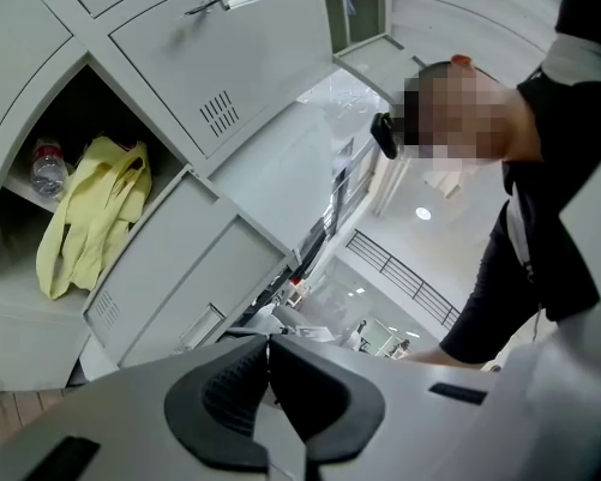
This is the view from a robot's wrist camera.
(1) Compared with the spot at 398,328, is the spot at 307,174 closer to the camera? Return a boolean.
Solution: True
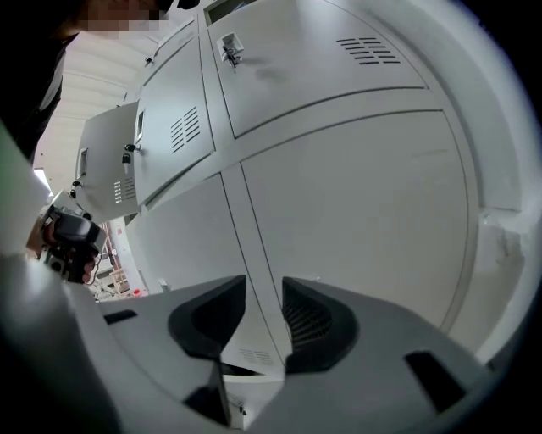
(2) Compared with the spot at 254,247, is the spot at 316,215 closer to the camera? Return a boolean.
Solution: True
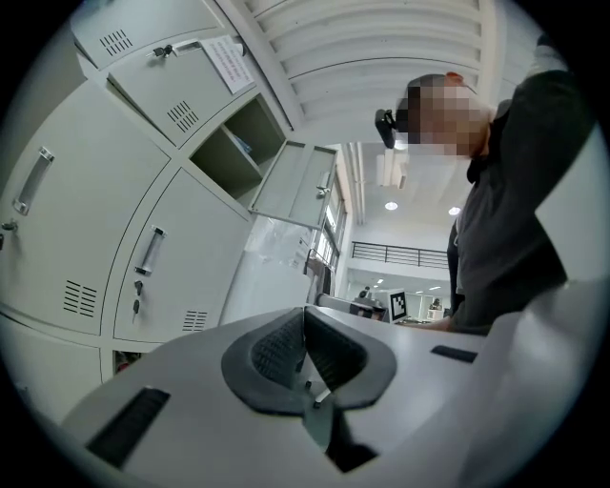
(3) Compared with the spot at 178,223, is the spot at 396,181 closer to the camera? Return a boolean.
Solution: False
